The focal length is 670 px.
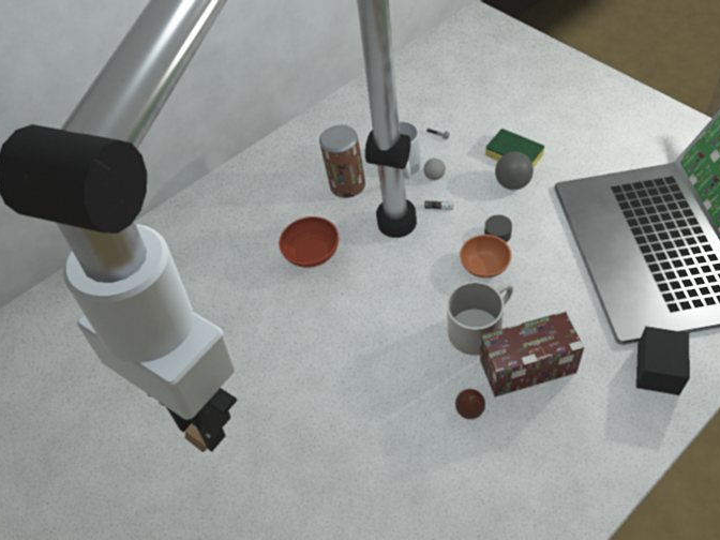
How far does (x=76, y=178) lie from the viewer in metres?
0.36

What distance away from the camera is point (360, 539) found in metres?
0.87

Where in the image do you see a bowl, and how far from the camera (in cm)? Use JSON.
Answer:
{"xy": [309, 241], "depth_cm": 116.8}

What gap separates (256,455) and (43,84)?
24.13 inches

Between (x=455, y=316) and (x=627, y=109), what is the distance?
573 mm

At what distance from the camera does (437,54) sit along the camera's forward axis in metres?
1.43

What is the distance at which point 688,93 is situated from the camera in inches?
100.19

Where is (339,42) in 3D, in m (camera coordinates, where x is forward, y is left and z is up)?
(1.328, 0.040, 0.447)

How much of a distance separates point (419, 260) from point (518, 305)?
18.1 centimetres

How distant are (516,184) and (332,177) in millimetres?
320

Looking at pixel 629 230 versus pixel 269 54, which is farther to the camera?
pixel 269 54

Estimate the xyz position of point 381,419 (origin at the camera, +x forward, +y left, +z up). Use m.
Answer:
(0.964, -0.032, -0.214)

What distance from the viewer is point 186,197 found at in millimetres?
1271

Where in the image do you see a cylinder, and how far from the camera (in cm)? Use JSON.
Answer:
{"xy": [498, 227], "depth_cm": 110.9}

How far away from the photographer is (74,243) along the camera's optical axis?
404mm

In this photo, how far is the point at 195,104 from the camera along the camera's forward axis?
3.905ft

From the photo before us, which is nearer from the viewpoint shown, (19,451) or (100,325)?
(100,325)

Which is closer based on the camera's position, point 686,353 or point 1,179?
point 1,179

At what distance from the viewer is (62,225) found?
393mm

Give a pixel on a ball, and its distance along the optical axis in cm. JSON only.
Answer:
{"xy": [434, 168], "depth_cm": 119.1}
